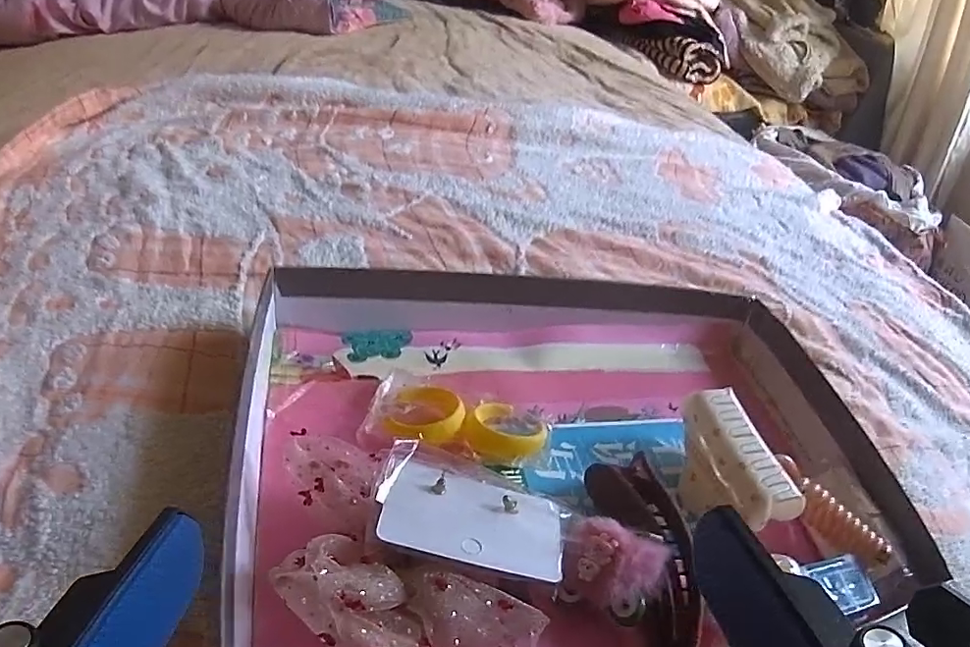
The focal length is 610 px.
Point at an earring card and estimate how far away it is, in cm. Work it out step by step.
Location: (469, 533)
Edges: (378, 492), (562, 544)
Size in pixels = sqrt((562 - 378)^2 + (544 - 492)^2) = 191 px
True size ≈ 6.7 cm
Distance from the camera = focal length * true size / size in pixels = 610 * 6.7 / 191 = 21.4 cm
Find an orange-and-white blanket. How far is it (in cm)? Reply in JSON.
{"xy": [52, 314], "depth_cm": 29.8}
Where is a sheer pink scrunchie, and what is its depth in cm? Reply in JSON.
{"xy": [404, 607], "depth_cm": 17.7}
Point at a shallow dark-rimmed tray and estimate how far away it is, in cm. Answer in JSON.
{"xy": [503, 289], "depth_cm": 32.8}
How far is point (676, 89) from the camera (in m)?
1.00
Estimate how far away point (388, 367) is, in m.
0.31
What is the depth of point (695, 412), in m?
0.26
